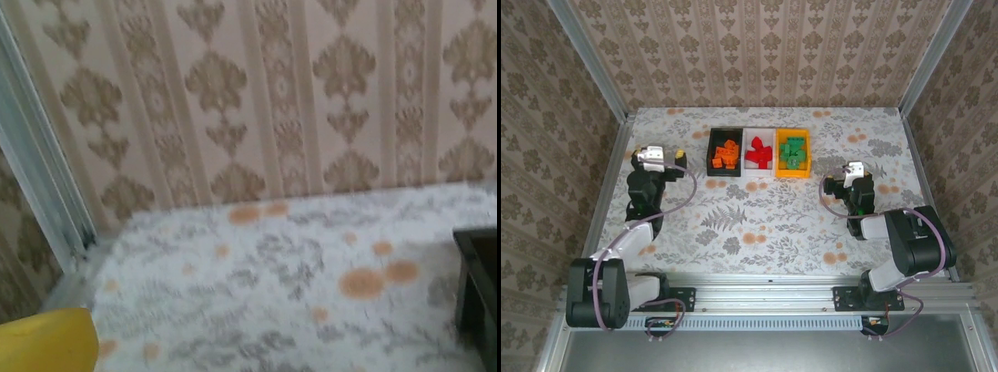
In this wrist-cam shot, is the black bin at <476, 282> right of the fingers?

yes

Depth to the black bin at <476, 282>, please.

11.3 inches

